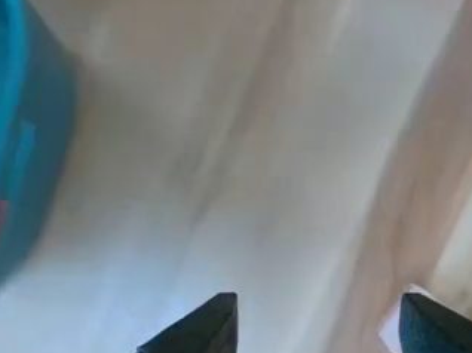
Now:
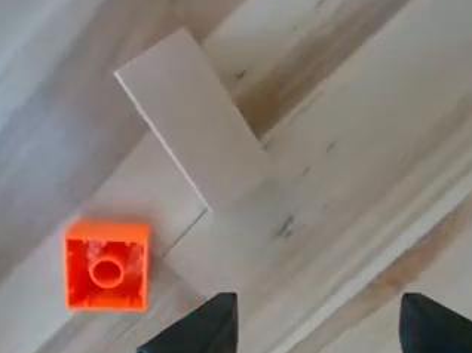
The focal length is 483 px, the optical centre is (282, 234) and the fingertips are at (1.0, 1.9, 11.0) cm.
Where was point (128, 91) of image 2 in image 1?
[387, 344]
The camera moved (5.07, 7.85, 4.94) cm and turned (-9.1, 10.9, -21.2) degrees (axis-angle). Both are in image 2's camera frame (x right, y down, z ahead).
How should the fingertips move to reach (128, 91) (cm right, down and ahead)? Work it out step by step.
Same point in image 1: (387, 344)
Lens distortion: small
With the camera's turn undone = (387, 344) rotated by (9.1, -10.9, 21.2) degrees = (263, 278)
Shift in y = 278 − 91 = 187 px
Pixels from centre = 278 − 234 = 44 px
Depth = (focal length × move down − pixels from centre × move ahead) / shift = (483 × 7.85 − 44 × 4.94) / 187 = (3791.55 − 217.36) / 187 = 3574.19 / 187 = 19.1 cm
Right of the camera = (x − centre x) × depth / focal length = (128 − 282) × 19.1 / 483 = -6.1 cm
Down from the camera = (y − centre y) × depth / focal length = (91 − 234) × 19.1 / 483 = -5.7 cm
From the fingertips = (right, down, depth) − fingertips = (-6.1, -5.7, 19.1) − (1.0, 1.9, 11.0) = (-7.1, -7.6, 8.1) cm
Would the fingertips close on that exact spot? no
